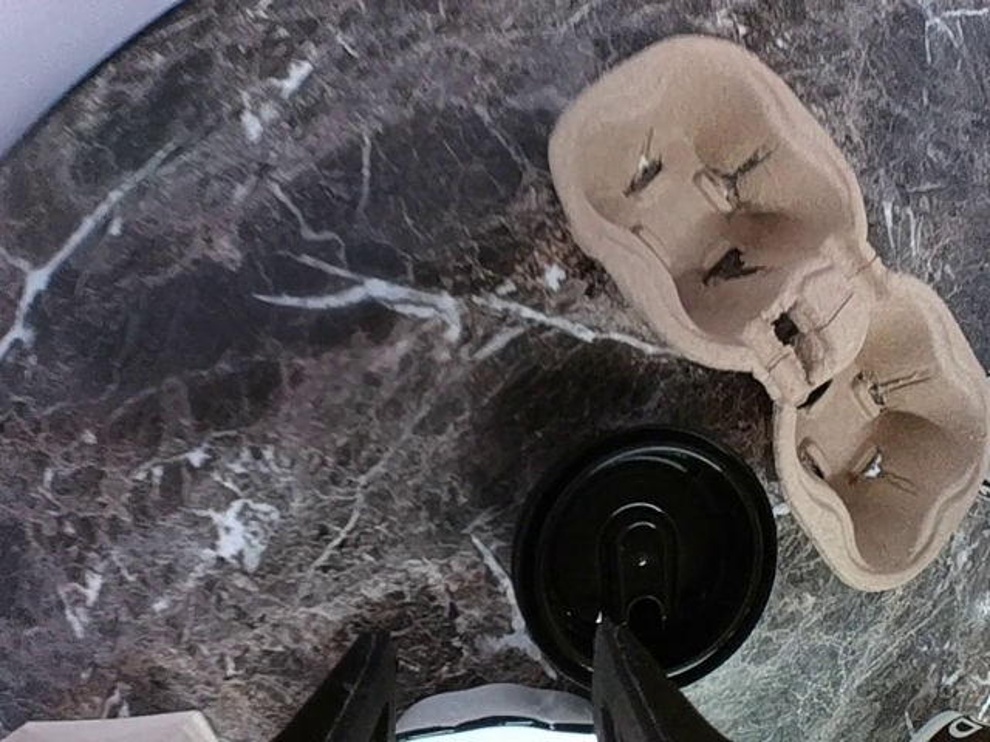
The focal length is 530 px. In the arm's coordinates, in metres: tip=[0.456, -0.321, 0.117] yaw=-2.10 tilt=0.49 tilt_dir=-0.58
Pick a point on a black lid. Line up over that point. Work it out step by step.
Black lid: pixel (652, 534)
Going straight down, the gripper lands at: (486, 538)
Error right in the image ≈ 0.058 m
Error up in the image ≈ 0.002 m
Image right, in the arm's axes = (cos(yaw), sin(yaw)) = (cos(-2.10), sin(-2.10)) = (-0.505, -0.863)
Image up, in the arm's axes = (-sin(yaw), cos(yaw)) = (0.863, -0.505)
Move = error right · image right + error up · image up = 0.058 · (-0.505, -0.863) + 0.002 · (0.863, -0.505) = (-0.028, -0.051) m
Goal = tip + move = (0.456, -0.321) + (-0.028, -0.051) = (0.428, -0.372) m
Length of the move = √((-0.028)² + (-0.051)²) = 0.058 m
Lined up before moving (within 0.02 m)? 0.058 ≥ 0.02, so no
